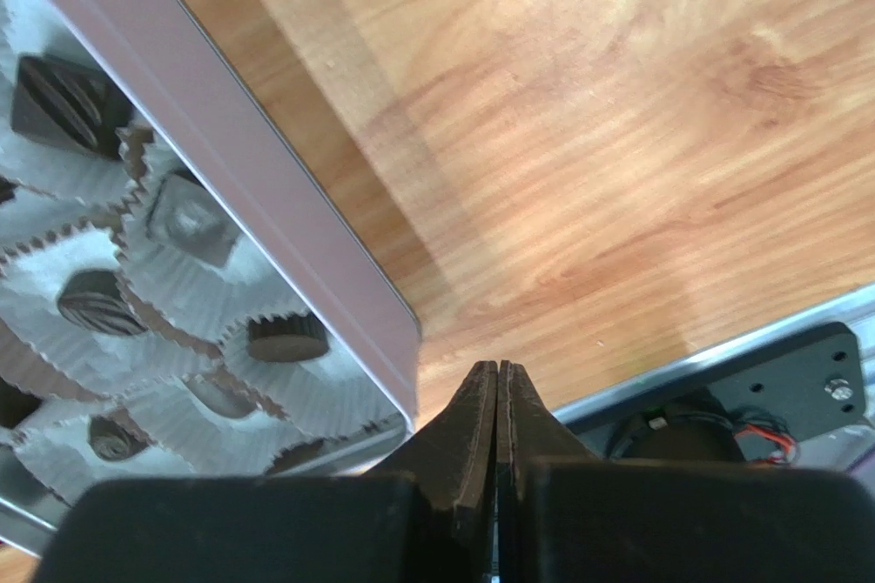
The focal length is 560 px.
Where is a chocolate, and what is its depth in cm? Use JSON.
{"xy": [71, 107], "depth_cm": 16.6}
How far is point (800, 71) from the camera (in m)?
0.198
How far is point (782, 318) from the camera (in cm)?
26.3
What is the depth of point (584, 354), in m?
0.267
